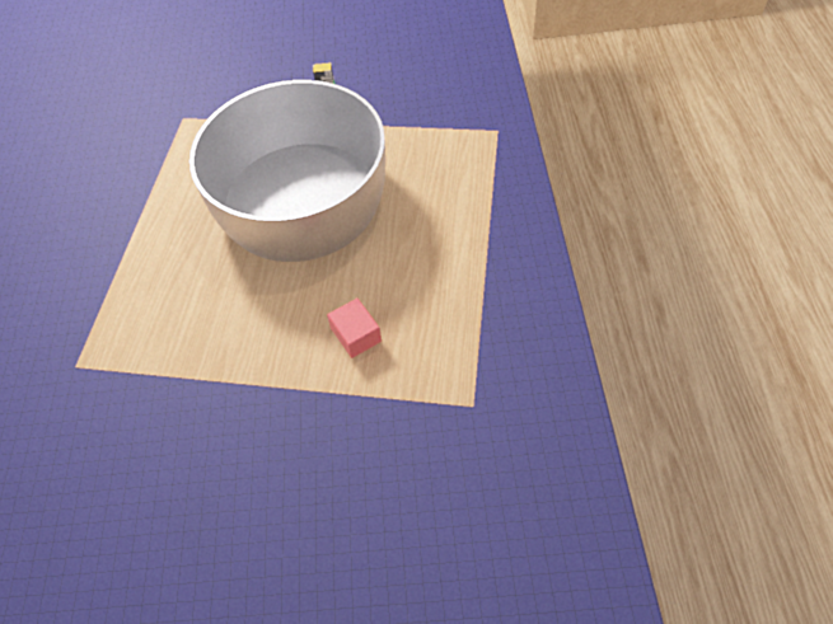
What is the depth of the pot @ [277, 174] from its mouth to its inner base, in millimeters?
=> 71
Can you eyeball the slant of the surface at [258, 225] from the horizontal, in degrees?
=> 90
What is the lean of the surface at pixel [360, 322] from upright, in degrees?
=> 90
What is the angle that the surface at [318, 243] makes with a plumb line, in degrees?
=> 10
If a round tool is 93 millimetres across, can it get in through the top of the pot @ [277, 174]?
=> Yes
